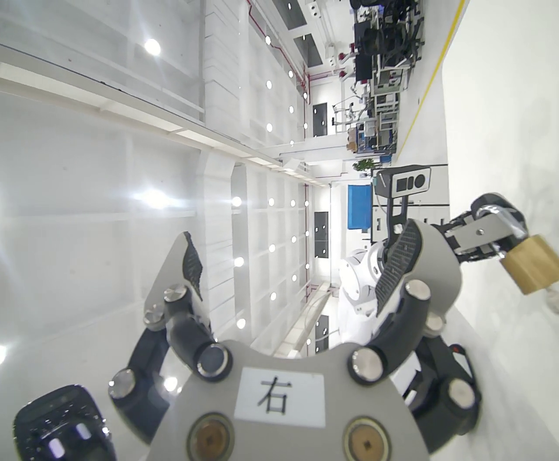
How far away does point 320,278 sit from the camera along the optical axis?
6.515m

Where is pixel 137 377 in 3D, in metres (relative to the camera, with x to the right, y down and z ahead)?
(-0.047, 0.053, 0.063)

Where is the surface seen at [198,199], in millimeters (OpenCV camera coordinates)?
(-1628, -340, 4038)

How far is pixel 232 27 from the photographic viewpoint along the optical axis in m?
4.221

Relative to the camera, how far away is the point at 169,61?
3476 mm

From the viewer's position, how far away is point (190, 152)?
3.973 meters

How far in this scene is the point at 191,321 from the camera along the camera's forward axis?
0.230 feet

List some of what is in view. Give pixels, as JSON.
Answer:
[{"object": "small brass padlock", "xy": [526, 267]}]

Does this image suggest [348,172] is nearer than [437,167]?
No

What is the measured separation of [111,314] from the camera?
9.420 ft

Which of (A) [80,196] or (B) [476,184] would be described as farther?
(A) [80,196]

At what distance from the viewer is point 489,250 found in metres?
0.179

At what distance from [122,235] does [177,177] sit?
1.339 m

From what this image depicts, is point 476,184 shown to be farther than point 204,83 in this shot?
No

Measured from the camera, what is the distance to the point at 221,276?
13.823 ft

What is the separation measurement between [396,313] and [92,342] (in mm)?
4142

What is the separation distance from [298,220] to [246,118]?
328.1 cm

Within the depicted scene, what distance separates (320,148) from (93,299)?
217.73 inches
